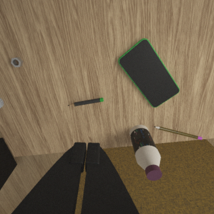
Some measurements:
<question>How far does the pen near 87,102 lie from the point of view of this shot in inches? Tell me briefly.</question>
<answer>Approximately 13.6 inches.</answer>
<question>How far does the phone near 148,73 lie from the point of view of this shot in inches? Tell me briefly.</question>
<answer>Approximately 12.5 inches.</answer>
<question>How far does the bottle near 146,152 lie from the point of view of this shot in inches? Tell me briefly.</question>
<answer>Approximately 12.1 inches.</answer>
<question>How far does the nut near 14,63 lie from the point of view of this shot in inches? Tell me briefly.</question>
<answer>Approximately 11.9 inches.</answer>
